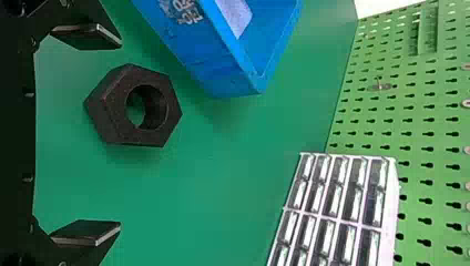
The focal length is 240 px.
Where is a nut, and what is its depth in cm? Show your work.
Position in the image: (130, 80)
Endpoints: (130, 145), (136, 65)
Apparent size = sqrt((136 - 130)^2 + (145 - 65)^2) = 80 px
Real size ≈ 8.4 cm
Depth = focal length * real size / apparent size = 240 * 8.4 / 80 = 25.2 cm
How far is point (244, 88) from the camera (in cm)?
33.7
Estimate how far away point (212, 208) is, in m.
0.411
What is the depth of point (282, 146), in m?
0.592
